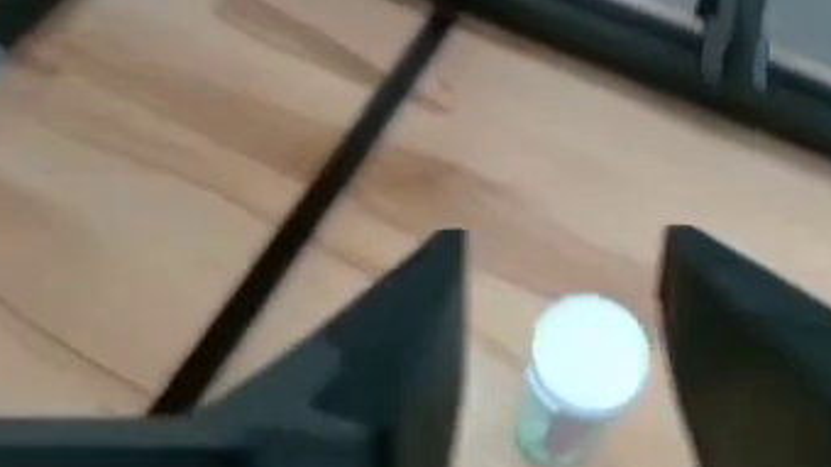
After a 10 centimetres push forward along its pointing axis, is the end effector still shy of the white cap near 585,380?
no
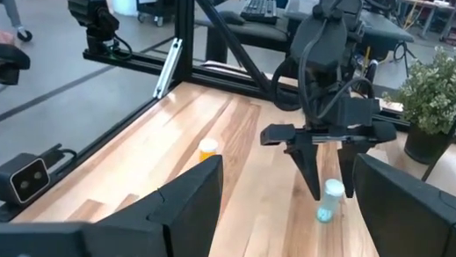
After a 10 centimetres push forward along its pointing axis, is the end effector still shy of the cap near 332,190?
yes
